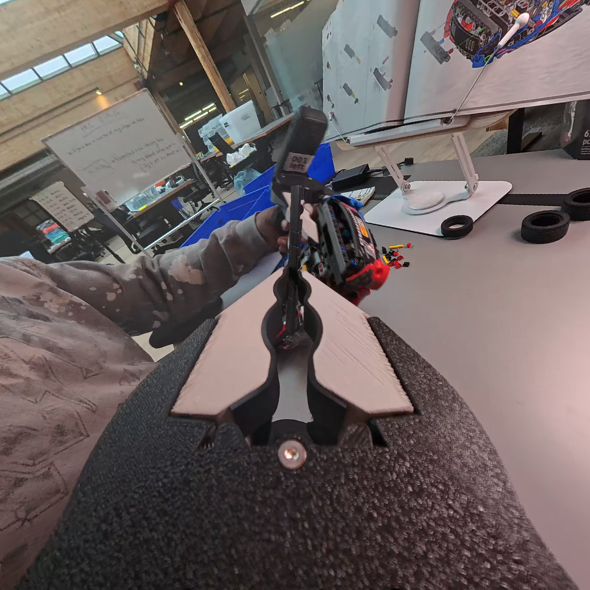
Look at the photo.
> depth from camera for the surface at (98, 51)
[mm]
~4997 millimetres
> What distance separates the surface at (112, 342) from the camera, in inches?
~13.3 inches
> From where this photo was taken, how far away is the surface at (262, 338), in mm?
~86 millimetres
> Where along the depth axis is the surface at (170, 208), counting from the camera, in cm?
~289.2 centimetres
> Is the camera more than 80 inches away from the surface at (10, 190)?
yes
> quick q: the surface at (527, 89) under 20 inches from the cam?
yes
